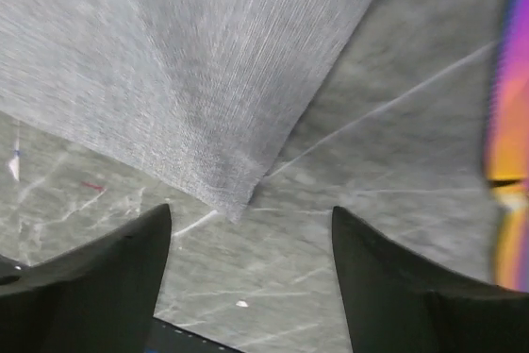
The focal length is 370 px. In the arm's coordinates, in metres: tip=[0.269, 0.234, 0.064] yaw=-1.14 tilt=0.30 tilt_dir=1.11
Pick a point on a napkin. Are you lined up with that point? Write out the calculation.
Napkin: pixel (171, 58)
Spot straight below the gripper: (269, 153)
Offset right in the image: about -0.042 m
Offset up in the image: about 0.047 m
Image right, in the arm's axes = (cos(yaw), sin(yaw)) = (cos(-1.14), sin(-1.14)) = (0.418, -0.909)
Image up, in the arm's axes = (-sin(yaw), cos(yaw)) = (0.909, 0.418)
Move = offset right * image right + offset up * image up = -0.042 * (0.418, -0.909) + 0.047 * (0.909, 0.418) = (0.025, 0.058) m
New position = tip + move = (0.269, 0.234) + (0.025, 0.058) = (0.294, 0.292) m
Distance to move = sqrt(0.025^2 + 0.058^2) = 0.063 m
Lined up (within 0.02 m)? 0.063 >= 0.02, so no
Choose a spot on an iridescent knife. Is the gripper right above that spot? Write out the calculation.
Iridescent knife: pixel (518, 115)
Spot straight below the gripper: (269, 153)
Offset right in the image: about 0.102 m
Offset up in the image: about 0.032 m
Image right, in the arm's axes = (cos(yaw), sin(yaw)) = (cos(-1.14), sin(-1.14)) = (0.418, -0.909)
Image up, in the arm's axes = (-sin(yaw), cos(yaw)) = (0.909, 0.418)
Move = offset right * image right + offset up * image up = 0.102 * (0.418, -0.909) + 0.032 * (0.909, 0.418) = (0.072, -0.079) m
New position = tip + move = (0.269, 0.234) + (0.072, -0.079) = (0.341, 0.155) m
Distance to move = sqrt(0.072^2 + (-0.079)^2) = 0.107 m
Lined up (within 0.02 m)? 0.107 >= 0.02, so no
